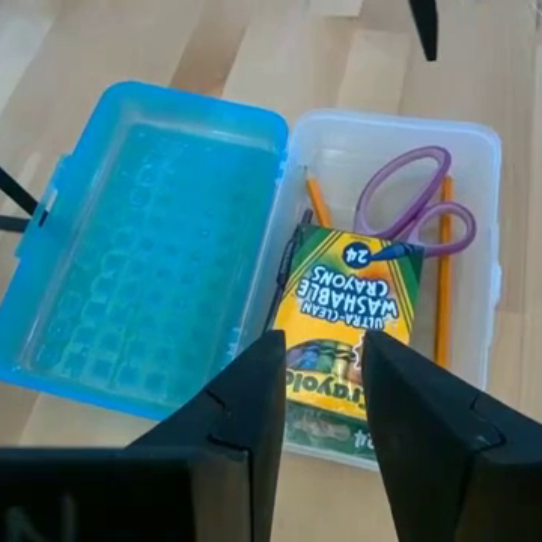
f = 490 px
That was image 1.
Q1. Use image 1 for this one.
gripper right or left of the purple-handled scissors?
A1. left

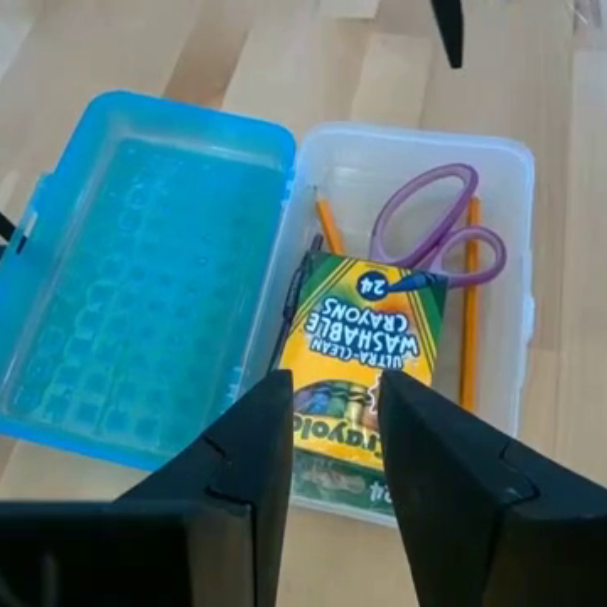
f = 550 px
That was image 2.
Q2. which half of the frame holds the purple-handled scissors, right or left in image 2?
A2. right

